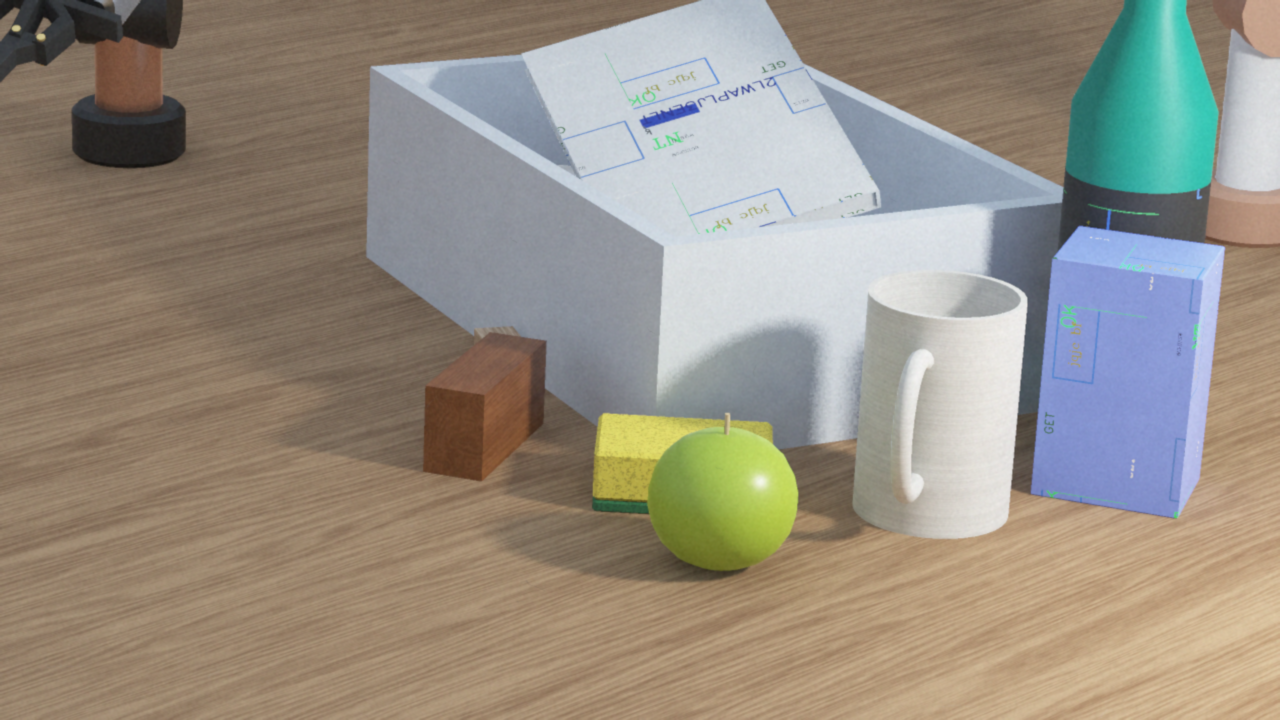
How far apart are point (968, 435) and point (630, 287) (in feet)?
0.665

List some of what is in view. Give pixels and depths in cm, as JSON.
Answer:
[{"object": "box", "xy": [1126, 371], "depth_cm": 165.3}, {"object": "book", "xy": [701, 121], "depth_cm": 186.2}]

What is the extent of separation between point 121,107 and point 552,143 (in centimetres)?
32.0

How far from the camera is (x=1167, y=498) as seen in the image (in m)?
1.666

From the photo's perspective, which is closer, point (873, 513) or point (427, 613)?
point (427, 613)

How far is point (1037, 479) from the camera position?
1686mm

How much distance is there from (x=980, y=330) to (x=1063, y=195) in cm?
16.1

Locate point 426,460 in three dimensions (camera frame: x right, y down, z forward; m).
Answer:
(-0.109, 0.051, 1.679)

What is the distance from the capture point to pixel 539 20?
2.624 meters

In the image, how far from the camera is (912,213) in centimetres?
173.9

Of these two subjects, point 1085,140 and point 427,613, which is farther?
point 1085,140

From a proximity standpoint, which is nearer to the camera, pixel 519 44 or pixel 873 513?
pixel 873 513

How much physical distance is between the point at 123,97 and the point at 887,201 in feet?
1.789

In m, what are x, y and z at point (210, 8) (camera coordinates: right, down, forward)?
(-0.341, -0.279, 2.611)

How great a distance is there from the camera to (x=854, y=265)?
1.721m

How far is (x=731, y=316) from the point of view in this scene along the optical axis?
1.695 m

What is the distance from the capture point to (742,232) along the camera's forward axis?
169.2 cm

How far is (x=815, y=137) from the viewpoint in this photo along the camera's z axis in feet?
6.027
